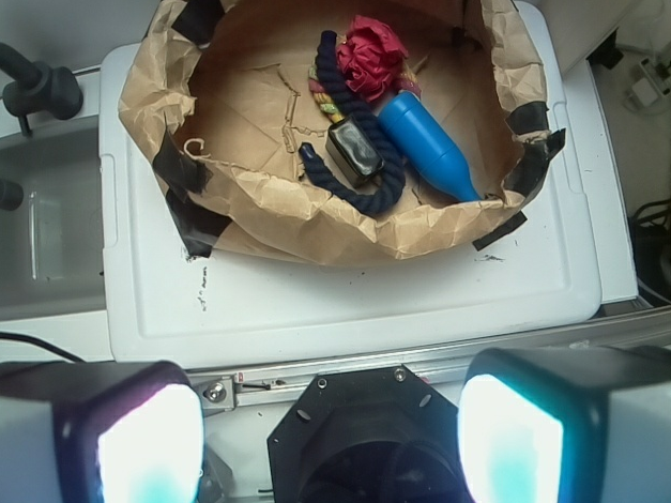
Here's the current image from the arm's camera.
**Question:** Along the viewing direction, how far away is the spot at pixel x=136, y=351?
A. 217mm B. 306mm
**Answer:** B

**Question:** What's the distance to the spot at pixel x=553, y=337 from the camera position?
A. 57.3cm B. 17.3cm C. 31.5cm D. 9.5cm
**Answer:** C

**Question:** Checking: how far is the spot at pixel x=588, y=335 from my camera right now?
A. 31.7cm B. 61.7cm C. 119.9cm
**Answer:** A

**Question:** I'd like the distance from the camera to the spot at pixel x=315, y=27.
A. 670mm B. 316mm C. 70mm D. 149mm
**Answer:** B

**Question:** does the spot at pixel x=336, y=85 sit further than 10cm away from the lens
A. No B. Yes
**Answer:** B

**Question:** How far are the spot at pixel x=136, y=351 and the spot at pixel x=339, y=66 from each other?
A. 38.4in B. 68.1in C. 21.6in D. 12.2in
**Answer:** D

